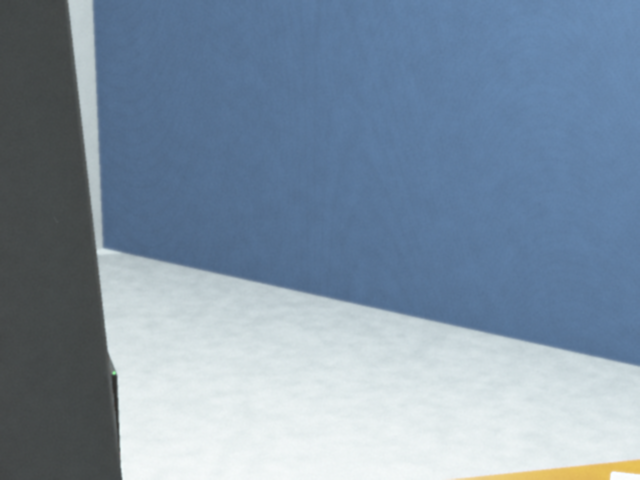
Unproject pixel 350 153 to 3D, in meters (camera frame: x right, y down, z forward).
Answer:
(0.110, -0.311, 4.478)

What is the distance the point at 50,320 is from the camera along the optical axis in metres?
0.442

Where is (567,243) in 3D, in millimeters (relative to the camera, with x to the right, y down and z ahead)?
(799, 11, 4016)

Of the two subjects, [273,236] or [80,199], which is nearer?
[80,199]

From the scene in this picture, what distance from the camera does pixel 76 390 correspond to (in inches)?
17.72

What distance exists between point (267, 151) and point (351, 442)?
1.642 m

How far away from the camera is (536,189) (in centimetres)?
404.7

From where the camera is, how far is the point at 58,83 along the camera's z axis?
17.56 inches

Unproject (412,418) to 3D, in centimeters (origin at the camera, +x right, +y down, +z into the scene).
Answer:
(26.2, 50.6, 352.6)

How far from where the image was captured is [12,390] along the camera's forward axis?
438mm

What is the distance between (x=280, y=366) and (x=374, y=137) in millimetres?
945

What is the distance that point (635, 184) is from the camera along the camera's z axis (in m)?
3.834

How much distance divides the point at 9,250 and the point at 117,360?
3622 mm

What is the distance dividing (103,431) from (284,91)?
4.193 metres

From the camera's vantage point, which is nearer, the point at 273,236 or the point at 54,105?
the point at 54,105

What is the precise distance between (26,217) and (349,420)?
3.124 m

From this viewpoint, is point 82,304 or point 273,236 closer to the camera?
point 82,304

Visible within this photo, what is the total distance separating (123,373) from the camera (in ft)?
12.726

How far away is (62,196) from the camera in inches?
17.52

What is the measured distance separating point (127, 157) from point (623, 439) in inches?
101.89

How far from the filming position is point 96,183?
5306 millimetres
